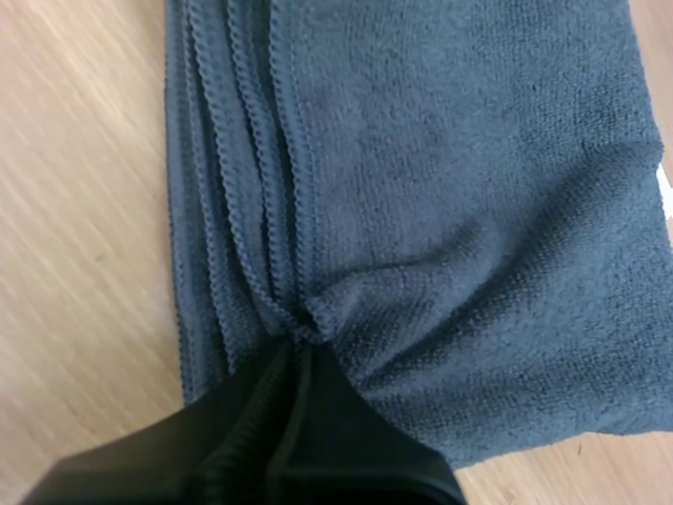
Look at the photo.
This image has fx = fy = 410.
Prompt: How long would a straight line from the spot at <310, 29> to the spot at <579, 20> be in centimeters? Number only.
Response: 11.1

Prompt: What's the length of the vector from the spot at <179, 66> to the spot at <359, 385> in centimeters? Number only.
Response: 10.3

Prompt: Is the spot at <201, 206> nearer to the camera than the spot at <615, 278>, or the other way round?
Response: spot at <201, 206>

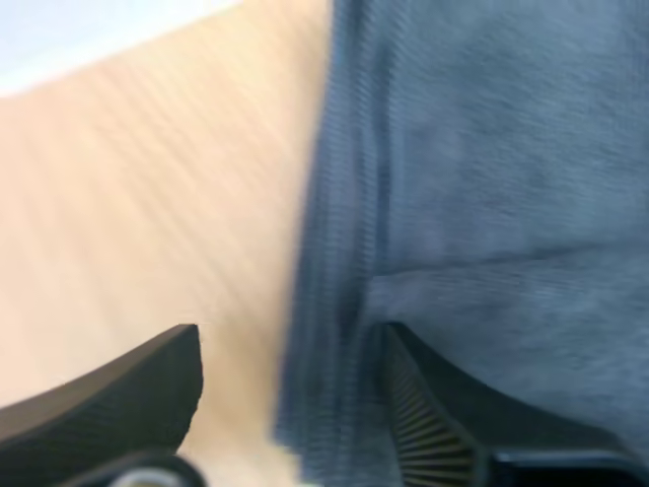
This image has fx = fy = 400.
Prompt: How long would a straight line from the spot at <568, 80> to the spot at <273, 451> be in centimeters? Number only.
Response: 16.8

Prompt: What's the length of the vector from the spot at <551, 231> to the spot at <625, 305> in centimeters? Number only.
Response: 3.3

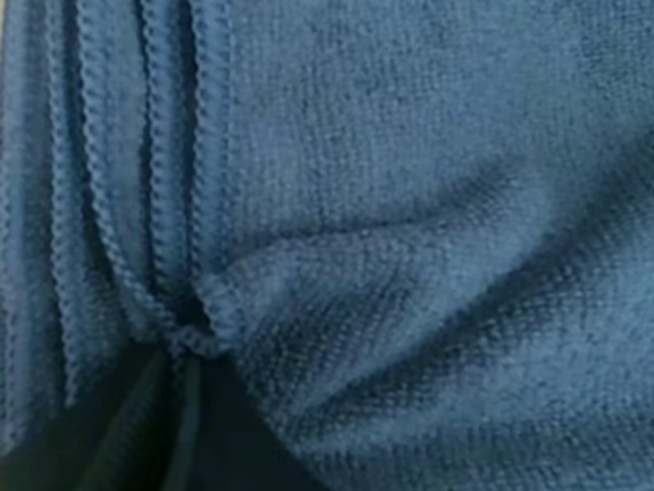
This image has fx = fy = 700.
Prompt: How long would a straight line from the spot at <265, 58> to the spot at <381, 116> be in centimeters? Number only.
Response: 2.6

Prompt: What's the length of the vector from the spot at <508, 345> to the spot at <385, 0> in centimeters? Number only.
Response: 7.2

